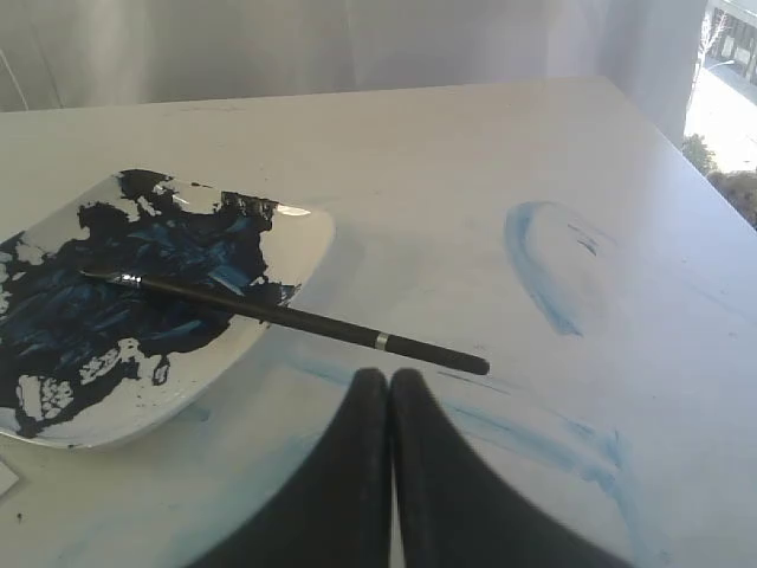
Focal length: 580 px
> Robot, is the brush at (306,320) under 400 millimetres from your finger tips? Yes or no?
yes
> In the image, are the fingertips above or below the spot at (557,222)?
below
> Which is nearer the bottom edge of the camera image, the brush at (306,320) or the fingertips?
the fingertips
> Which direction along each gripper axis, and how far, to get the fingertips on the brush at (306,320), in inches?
left by 2 inches / down by 3 inches / forward by 8 inches
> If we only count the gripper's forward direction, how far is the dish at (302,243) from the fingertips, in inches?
roughly 12 inches
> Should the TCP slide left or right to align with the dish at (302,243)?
left
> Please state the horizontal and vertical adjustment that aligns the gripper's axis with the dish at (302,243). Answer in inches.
left by 2 inches / down by 3 inches
